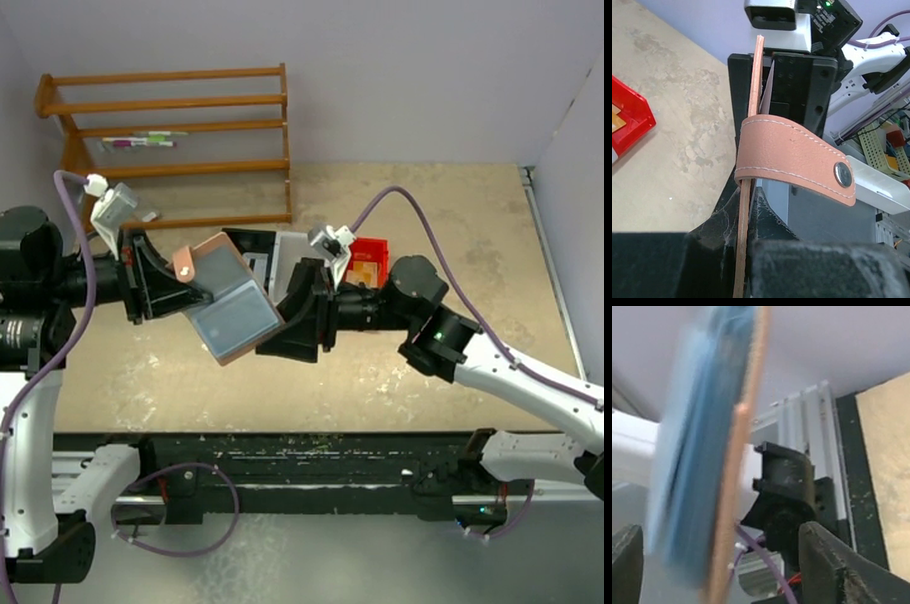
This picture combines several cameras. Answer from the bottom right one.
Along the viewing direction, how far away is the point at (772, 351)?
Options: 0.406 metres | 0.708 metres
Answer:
0.708 metres
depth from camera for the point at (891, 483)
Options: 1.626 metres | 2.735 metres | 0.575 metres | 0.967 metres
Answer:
0.575 metres
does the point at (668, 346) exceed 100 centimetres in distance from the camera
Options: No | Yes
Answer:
No
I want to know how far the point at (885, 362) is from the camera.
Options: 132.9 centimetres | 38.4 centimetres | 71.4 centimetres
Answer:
71.4 centimetres
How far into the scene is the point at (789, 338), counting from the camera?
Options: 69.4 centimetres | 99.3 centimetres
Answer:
69.4 centimetres
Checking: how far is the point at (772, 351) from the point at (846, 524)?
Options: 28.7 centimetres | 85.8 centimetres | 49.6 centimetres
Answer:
28.7 centimetres
